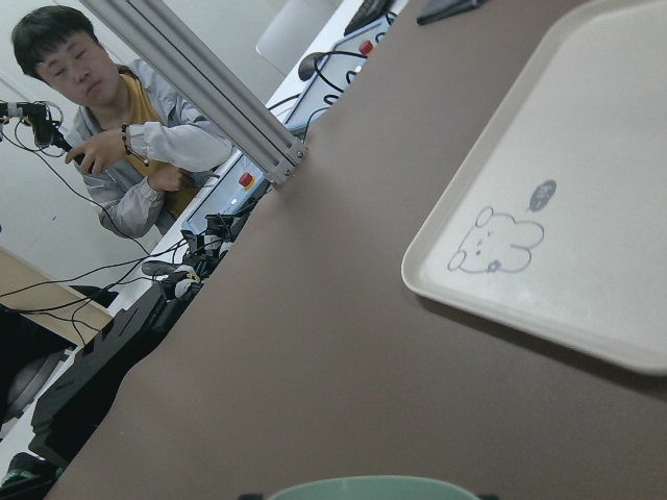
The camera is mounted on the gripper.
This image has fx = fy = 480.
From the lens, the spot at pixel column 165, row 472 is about 449 mm away.
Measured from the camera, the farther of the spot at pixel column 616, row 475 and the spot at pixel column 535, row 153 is the spot at pixel column 535, row 153.
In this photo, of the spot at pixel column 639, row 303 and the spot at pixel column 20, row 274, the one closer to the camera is the spot at pixel column 639, row 303.
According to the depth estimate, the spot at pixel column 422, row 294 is 359 mm from the camera.
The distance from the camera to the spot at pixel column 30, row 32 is 1135 mm.
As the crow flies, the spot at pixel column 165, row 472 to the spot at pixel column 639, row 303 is 412 mm.
